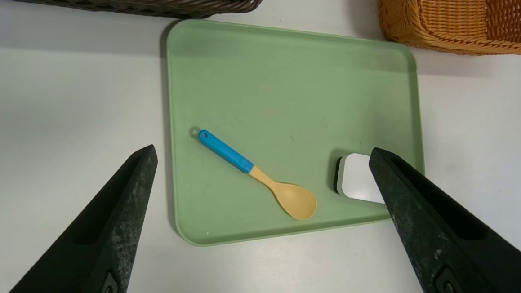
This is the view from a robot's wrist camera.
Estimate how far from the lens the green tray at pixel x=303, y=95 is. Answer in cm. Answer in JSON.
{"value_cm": 39.9}
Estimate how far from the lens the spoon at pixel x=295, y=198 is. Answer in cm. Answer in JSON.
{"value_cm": 37.9}
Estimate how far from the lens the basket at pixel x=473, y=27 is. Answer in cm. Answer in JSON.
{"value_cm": 50.2}
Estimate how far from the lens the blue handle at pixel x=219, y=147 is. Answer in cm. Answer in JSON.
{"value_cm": 33.8}
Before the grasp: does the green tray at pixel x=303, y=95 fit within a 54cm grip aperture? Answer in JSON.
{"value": true}
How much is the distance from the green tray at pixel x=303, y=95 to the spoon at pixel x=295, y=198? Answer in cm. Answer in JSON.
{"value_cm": 14.1}
